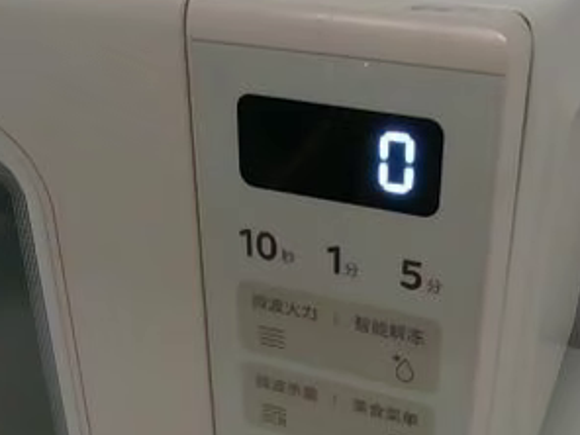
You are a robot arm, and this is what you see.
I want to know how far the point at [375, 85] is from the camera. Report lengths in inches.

The camera is 6.9 in from the point at [375, 85].

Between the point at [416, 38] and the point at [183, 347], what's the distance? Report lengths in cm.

The distance is about 11.8 cm.

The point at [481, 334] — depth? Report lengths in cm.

Its depth is about 18.6 cm.

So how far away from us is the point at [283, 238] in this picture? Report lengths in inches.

Maybe 8.0 in.

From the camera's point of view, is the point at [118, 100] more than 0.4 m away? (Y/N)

N

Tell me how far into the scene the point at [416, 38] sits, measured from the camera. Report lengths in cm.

About 17.0 cm.

